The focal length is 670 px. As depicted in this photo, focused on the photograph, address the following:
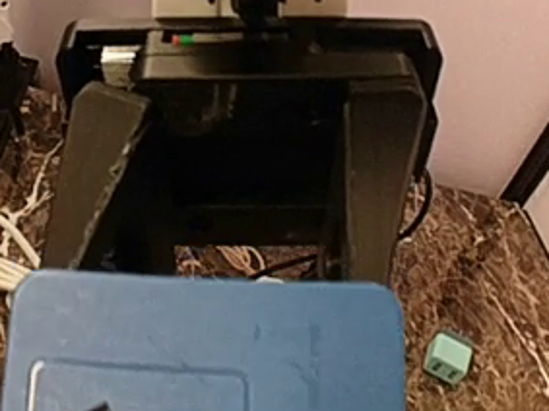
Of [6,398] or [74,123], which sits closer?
[6,398]

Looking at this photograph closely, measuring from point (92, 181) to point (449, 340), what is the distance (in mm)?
559

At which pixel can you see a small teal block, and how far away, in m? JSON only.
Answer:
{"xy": [451, 357], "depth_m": 0.623}

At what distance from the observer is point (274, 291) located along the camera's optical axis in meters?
0.097

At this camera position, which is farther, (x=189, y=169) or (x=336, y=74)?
(x=189, y=169)

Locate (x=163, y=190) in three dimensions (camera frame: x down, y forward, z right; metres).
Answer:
(-0.004, 0.183, -0.031)

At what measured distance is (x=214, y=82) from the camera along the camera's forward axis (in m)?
0.154

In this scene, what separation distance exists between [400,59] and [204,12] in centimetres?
5.2

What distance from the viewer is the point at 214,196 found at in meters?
0.191

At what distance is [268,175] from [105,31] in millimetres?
61

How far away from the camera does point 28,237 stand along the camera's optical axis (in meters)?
0.574

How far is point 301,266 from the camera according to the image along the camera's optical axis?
65.4 centimetres

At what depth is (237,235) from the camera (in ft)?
0.650

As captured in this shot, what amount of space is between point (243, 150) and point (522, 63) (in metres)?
0.779

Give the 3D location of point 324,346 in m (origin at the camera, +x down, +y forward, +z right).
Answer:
(0.020, 0.095, 0.007)

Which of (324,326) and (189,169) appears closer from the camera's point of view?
(324,326)

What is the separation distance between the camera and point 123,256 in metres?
0.156

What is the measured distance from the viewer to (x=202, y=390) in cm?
9.0
